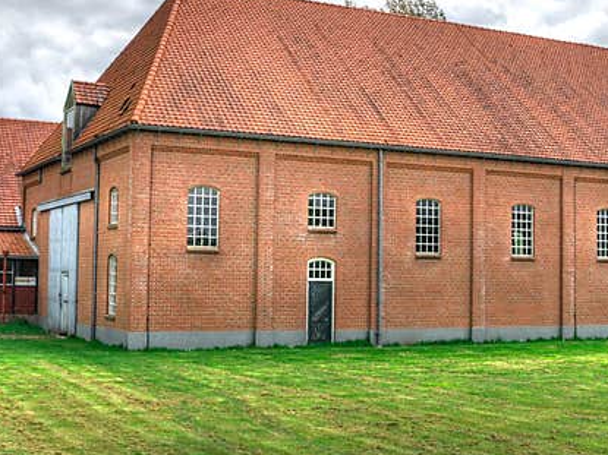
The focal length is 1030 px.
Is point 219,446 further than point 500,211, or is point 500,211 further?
point 500,211

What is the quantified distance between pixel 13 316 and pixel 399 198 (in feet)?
53.2

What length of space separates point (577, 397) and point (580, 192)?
671 inches

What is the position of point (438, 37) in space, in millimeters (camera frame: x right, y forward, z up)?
(4750, 35815, 6710)

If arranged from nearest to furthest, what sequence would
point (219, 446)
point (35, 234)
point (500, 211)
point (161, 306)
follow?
1. point (219, 446)
2. point (161, 306)
3. point (500, 211)
4. point (35, 234)

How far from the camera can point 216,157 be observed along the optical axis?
89.7 ft

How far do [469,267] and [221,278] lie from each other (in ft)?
26.4

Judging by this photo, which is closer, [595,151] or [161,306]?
[161,306]

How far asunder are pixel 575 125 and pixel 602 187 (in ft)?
7.90

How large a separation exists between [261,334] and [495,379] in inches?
341

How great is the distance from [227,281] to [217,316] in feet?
3.16

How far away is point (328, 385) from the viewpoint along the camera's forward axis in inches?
756

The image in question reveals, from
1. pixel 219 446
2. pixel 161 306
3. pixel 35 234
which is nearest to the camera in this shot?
pixel 219 446

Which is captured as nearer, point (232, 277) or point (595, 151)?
point (232, 277)

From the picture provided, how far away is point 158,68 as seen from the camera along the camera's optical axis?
28091mm

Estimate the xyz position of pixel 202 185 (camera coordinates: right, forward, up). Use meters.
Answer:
(-2.65, 27.18, 1.12)

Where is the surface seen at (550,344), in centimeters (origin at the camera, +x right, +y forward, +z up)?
(738, 3049, -351)

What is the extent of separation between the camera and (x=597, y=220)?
33839 mm

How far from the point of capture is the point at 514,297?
31.7 meters

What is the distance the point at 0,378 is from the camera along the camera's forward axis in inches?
780

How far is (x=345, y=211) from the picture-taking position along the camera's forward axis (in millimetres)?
29083

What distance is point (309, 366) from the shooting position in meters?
22.9

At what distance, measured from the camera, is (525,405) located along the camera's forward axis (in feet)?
53.9
